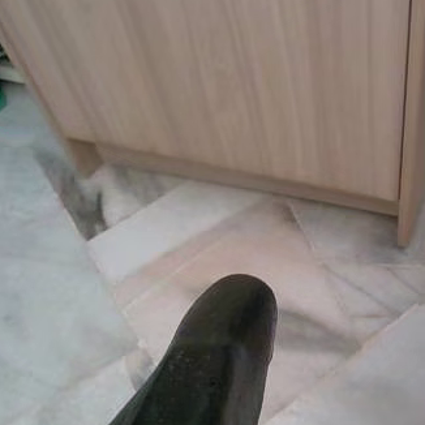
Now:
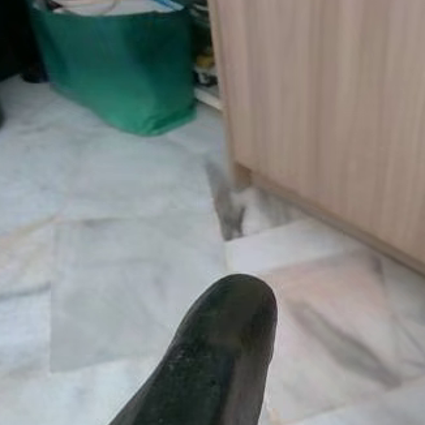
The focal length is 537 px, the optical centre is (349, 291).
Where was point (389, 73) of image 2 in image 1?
out of view
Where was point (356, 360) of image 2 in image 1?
[296, 335]
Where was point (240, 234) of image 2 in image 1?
[104, 226]
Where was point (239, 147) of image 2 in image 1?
[64, 120]
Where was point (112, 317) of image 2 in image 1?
out of view
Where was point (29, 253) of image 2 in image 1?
out of view
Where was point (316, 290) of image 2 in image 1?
[219, 265]
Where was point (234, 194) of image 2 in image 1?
[82, 181]
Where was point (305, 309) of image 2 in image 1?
hidden
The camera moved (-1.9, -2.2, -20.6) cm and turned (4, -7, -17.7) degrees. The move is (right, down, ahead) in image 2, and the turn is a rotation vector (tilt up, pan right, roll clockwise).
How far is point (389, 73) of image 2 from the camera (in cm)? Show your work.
Same point in image 1: out of view, so can't triangulate
Estimated depth ≈ 75.1 cm
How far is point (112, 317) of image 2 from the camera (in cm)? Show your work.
Same point in image 1: out of view, so can't triangulate
Estimated depth ≈ 92.9 cm
